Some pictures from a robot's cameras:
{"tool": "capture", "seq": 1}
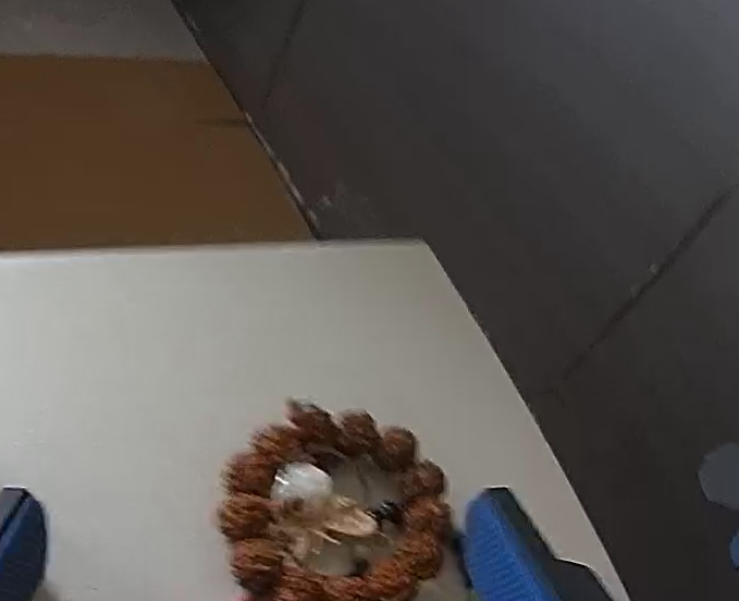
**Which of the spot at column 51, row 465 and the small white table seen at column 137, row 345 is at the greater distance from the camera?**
small white table seen at column 137, row 345

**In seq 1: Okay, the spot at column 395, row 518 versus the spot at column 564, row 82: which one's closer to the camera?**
spot at column 395, row 518

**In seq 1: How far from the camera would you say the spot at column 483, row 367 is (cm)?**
33.9

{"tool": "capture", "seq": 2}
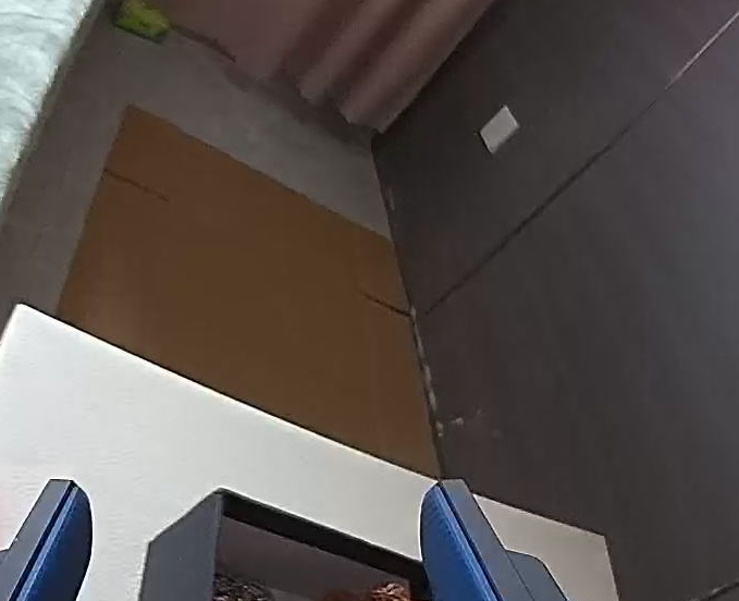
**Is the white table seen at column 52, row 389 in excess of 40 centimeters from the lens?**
no

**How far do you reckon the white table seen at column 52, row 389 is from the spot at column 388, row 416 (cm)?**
90.2

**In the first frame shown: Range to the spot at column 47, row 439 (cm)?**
21.5

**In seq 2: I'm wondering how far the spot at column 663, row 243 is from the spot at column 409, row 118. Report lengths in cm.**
90.5

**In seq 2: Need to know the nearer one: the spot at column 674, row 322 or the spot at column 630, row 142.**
spot at column 674, row 322

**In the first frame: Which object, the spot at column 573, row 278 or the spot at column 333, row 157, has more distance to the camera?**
spot at column 333, row 157

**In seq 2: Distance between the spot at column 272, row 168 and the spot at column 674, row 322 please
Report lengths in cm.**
87.9

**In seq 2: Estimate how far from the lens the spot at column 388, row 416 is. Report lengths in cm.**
112.5

